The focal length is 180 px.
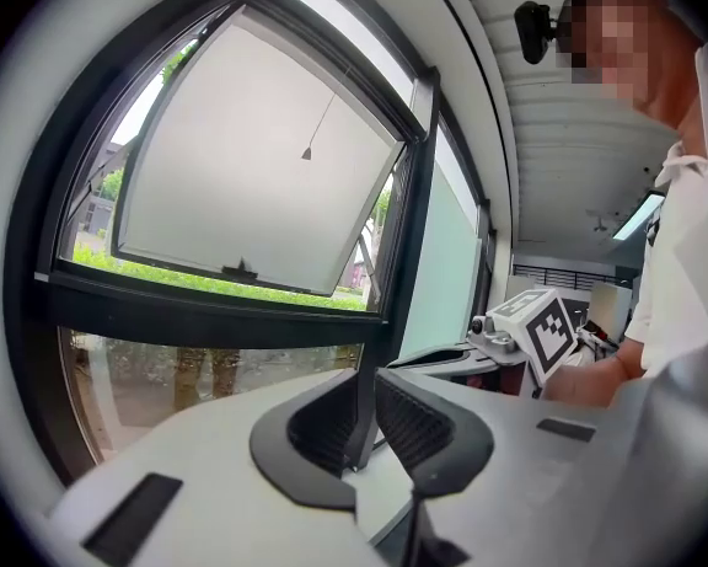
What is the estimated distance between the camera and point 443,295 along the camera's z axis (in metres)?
1.27

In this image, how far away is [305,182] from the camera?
592 mm

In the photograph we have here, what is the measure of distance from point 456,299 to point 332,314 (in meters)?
1.43

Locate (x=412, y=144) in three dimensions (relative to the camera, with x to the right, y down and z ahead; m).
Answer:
(0.239, -0.589, 0.650)

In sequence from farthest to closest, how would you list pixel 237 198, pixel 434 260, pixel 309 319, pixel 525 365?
pixel 434 260 → pixel 237 198 → pixel 309 319 → pixel 525 365

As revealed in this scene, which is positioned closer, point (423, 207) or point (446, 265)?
point (423, 207)

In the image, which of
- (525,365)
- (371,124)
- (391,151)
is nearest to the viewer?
(525,365)

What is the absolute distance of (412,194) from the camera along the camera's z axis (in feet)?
2.11

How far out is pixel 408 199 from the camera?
63.8 cm

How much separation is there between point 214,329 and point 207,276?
30.8cm

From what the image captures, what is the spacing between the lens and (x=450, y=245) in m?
1.26

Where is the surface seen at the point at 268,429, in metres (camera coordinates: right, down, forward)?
(-0.029, 0.049, 0.051)

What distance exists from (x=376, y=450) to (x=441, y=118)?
2.10m

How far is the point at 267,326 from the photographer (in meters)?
0.36

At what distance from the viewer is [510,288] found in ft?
7.44

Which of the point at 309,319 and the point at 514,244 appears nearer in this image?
the point at 309,319

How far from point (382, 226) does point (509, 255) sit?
9.480ft

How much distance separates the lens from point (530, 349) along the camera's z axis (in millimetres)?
112

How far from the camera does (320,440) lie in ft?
0.23

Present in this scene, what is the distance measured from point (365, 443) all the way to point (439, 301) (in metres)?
0.98

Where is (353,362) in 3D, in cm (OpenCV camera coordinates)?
(-0.5, 31.9, 71.9)

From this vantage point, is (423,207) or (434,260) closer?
(423,207)

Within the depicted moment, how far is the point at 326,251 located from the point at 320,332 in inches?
16.07
